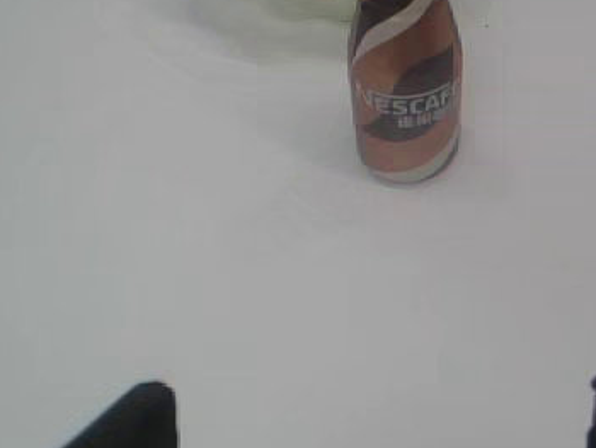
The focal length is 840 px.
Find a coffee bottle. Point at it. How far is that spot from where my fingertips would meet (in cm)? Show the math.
Where the fingertips would meet: pixel (383, 440), depth ~ 12.0 cm
Coffee bottle: pixel (406, 43), depth ~ 38.5 cm
Ahead = object depth - fingertip depth = 38.5 - 12.0 = 26.5 cm
Right of the fingertips ~ 1.5 cm
Down from the fingertips ~ -11.3 cm
Distance = sqrt(ahead**2 + right**2 + down**2) = sqrt(26.5**2 + 1.5**2 + (-11.3)**2) = 28.8 cm
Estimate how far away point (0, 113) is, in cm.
51.3
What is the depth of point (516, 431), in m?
0.364
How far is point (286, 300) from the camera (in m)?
0.413
